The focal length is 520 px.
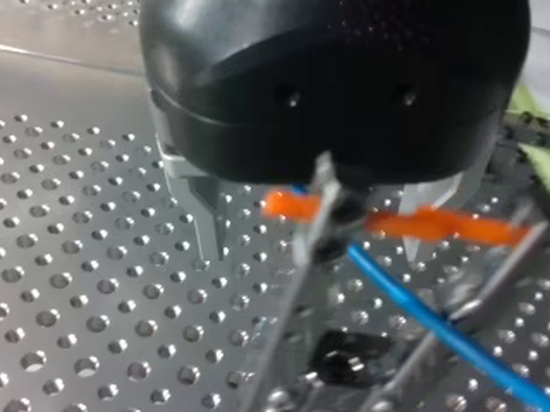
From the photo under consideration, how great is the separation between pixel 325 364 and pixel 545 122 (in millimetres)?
435

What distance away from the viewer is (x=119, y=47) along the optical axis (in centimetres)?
38.2

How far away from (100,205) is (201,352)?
0.099 meters

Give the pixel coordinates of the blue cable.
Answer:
[423,316]

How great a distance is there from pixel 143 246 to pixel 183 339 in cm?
5.5

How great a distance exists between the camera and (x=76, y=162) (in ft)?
0.944

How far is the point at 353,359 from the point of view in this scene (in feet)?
0.298

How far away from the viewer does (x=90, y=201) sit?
27.0cm

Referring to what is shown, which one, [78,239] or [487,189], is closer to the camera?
[78,239]

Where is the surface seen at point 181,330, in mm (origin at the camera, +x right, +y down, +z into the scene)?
(-41, 55, 228)

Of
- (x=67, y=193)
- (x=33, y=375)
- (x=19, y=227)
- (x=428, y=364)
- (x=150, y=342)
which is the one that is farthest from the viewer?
(x=67, y=193)

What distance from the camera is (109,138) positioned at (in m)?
0.308

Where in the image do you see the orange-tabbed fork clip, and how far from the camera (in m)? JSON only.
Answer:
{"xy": [427, 222], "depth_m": 0.066}

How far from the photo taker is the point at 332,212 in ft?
0.197

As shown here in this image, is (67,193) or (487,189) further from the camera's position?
(487,189)

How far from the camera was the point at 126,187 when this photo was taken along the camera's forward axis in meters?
0.283

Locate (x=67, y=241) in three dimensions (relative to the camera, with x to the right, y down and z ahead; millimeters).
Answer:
(-98, 17, 249)

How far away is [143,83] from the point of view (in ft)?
1.170

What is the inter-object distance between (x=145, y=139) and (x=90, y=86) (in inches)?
2.40
